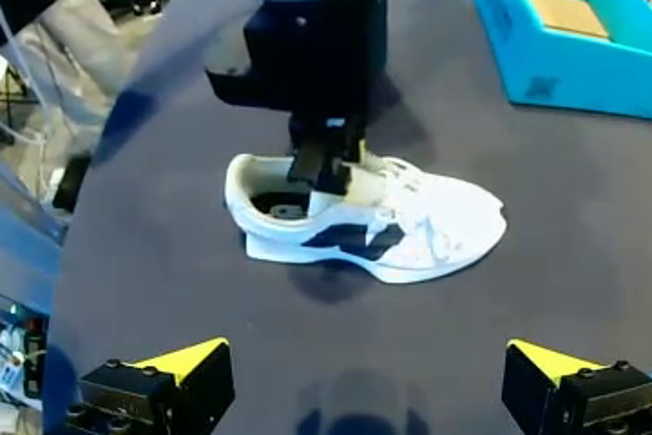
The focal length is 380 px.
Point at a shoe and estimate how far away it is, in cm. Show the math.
Pixel: (410, 225)
Edge pixels: (354, 264), (373, 162)
Size in pixels = √((373 − 354)² + (264 − 162)²) = 104 px
Real size ≈ 10.7 cm
Distance = focal length × real size ÷ size in pixels = 380 × 10.7 ÷ 104 = 39.1 cm
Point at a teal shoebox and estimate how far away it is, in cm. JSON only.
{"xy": [627, 75], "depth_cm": 44.7}
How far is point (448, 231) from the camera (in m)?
0.364
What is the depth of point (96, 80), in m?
1.101
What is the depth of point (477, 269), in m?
0.414
